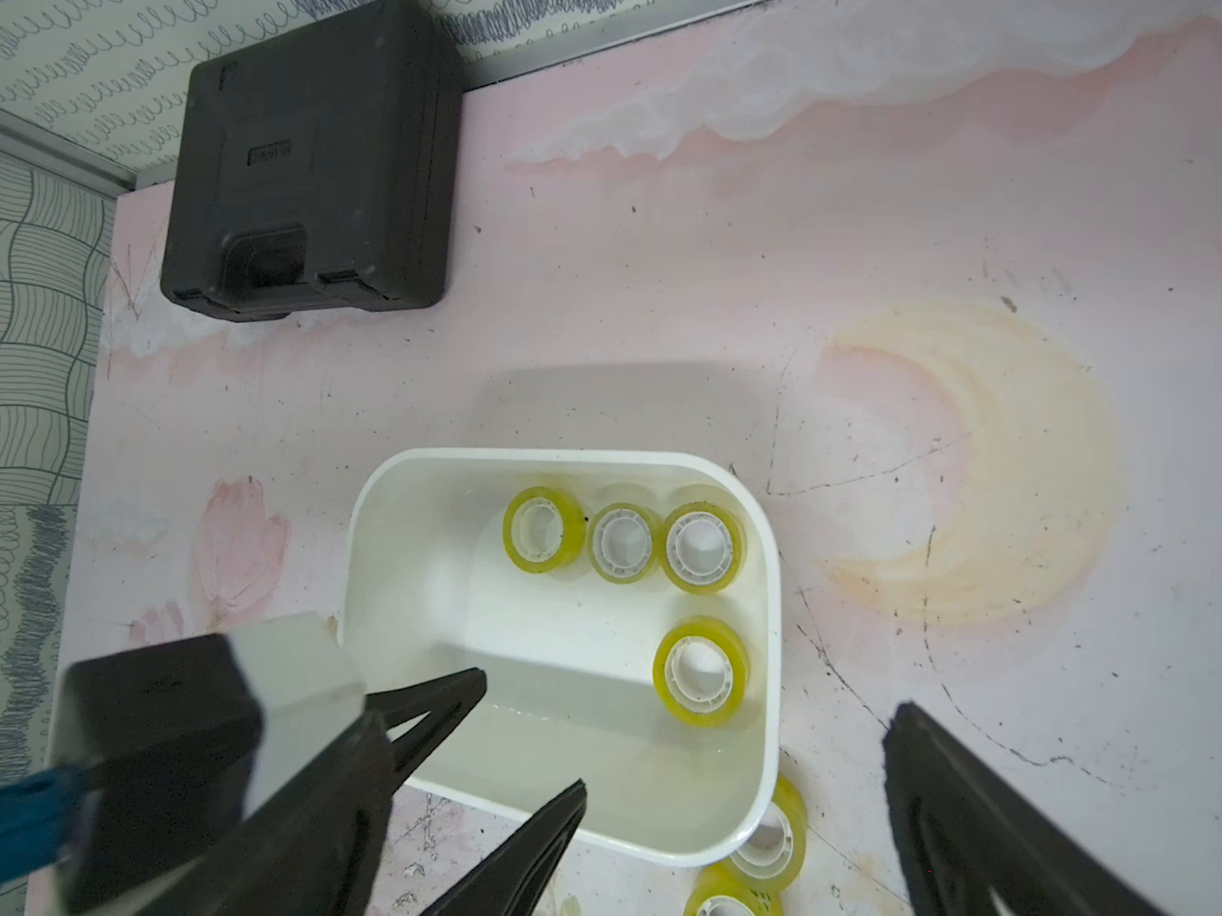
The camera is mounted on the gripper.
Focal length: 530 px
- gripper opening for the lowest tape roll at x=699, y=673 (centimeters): 5
